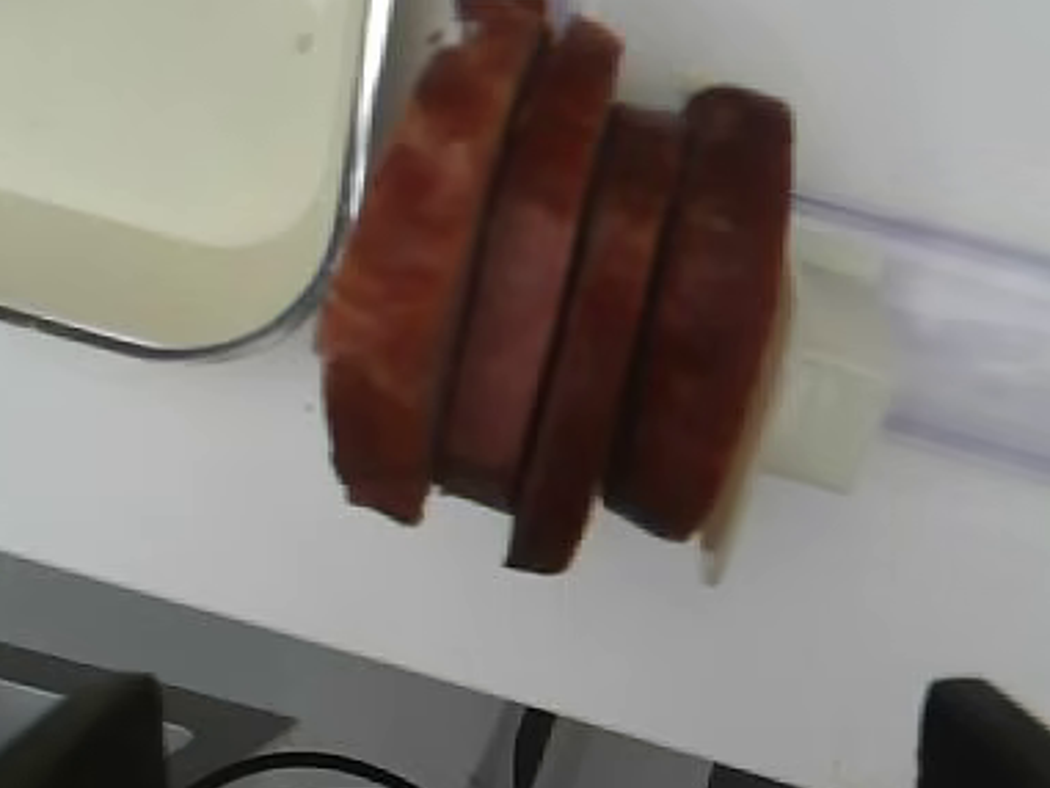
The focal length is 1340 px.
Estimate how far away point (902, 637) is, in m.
0.231
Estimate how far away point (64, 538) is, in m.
0.249
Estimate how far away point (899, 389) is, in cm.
21.3
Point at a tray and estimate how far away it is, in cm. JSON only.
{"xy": [141, 45], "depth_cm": 20.8}
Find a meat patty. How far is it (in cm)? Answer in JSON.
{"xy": [387, 334], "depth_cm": 14.0}
